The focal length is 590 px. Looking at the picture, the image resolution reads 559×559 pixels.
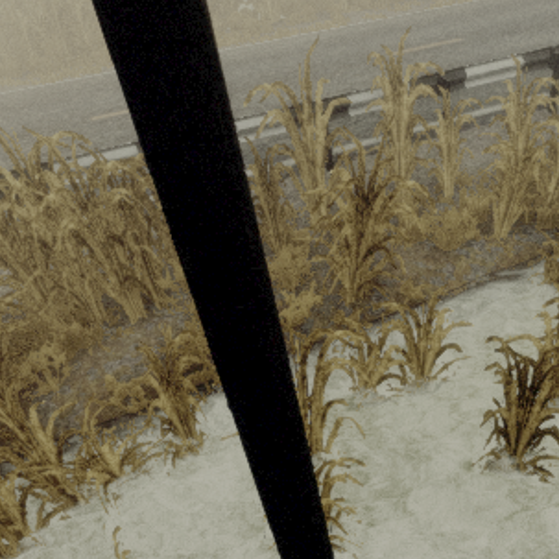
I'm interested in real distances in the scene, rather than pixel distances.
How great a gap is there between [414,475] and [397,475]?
5.9 inches

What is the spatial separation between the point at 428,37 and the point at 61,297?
10582mm

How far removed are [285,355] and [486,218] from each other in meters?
5.63

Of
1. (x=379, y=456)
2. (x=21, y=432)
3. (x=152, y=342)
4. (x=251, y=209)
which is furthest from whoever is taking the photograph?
(x=152, y=342)

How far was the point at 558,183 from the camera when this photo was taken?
22.6 ft

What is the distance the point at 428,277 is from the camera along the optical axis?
6.54 m

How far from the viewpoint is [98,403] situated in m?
5.63

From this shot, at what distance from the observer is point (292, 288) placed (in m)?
6.48

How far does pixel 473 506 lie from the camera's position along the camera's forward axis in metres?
4.54

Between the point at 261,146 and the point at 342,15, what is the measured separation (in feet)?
31.8

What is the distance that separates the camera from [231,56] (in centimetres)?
1460

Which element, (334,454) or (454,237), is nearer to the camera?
(334,454)

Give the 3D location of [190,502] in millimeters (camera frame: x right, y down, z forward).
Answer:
(-758, 1966, 5094)

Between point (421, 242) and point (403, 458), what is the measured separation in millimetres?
2871

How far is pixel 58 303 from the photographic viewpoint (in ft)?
20.5

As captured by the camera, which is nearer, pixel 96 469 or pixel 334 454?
pixel 96 469

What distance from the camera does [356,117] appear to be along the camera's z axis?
10.2 m

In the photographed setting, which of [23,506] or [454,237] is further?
[454,237]

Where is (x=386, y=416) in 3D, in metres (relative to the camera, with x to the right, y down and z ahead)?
(1.06, 1.35, 5.59)

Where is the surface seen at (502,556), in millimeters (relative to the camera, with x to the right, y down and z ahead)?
(1736, 2152, 4102)

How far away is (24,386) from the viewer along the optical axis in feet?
18.2

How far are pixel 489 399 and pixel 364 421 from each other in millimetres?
1297

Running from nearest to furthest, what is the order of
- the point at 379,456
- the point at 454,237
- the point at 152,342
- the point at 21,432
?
1. the point at 21,432
2. the point at 379,456
3. the point at 152,342
4. the point at 454,237
